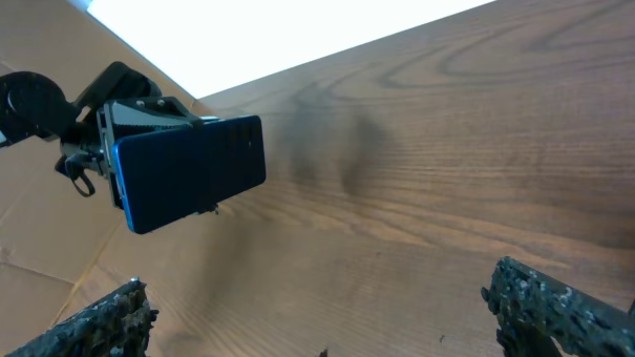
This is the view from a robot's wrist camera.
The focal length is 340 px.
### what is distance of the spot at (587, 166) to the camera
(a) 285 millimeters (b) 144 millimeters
(a)

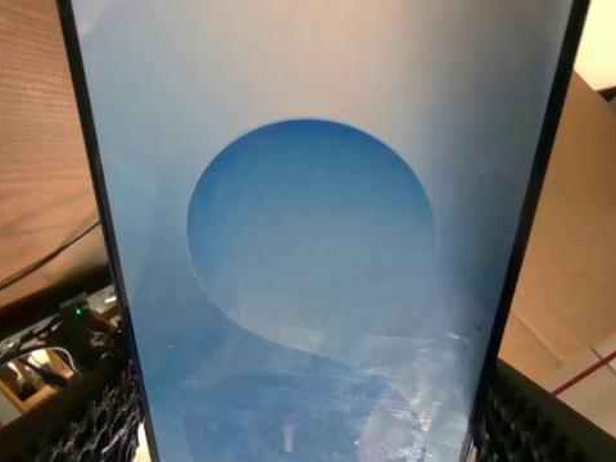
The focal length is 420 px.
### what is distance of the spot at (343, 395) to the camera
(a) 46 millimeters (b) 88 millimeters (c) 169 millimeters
(b)

